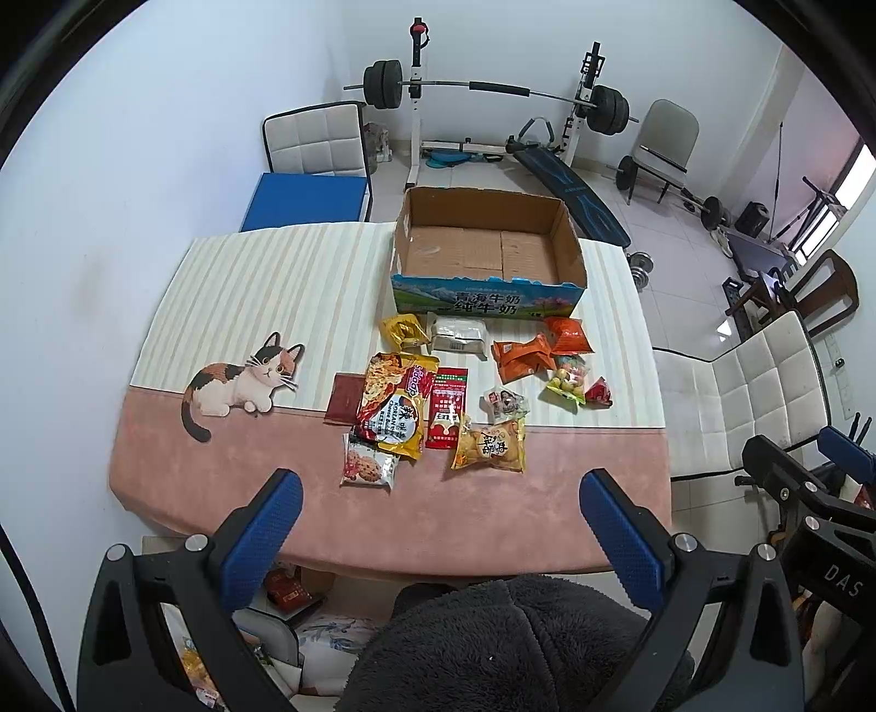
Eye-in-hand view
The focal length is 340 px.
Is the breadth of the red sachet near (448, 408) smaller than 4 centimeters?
no
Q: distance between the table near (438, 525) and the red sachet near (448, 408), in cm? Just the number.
20
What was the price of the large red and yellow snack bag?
The photograph cannot show that.
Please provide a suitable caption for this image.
Assorted packaged snacks lie on a table in a room with exercise equipment.
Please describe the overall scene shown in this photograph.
A table with a striped and pinkish-brown surface holds an assortment of packaged snacks, an open cardboard box and a calico cat design. Behind it, a barbell on a rack and other exercise equipment stand in a white-walled room with several chairs. Dark gripper jaws with blue pads appear in the foreground.
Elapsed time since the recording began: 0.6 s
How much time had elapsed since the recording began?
The elapsed time was 0.6 s.
